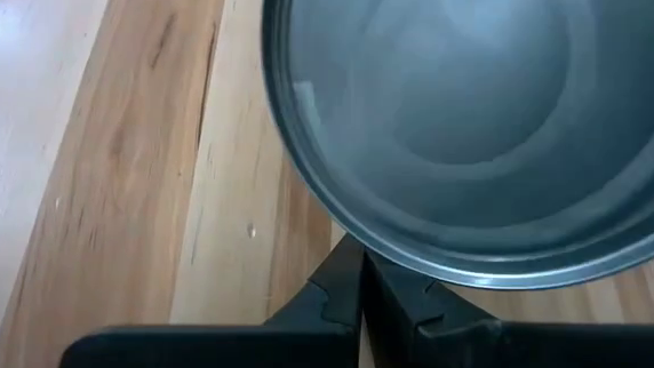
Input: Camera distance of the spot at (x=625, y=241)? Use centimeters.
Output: 8.0
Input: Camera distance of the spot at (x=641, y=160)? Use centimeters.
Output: 8.5
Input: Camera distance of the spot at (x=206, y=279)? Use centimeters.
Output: 10.9
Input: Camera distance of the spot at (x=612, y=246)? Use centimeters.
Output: 8.0
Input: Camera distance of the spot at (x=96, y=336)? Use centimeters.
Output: 3.5
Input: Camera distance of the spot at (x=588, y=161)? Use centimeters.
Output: 9.0
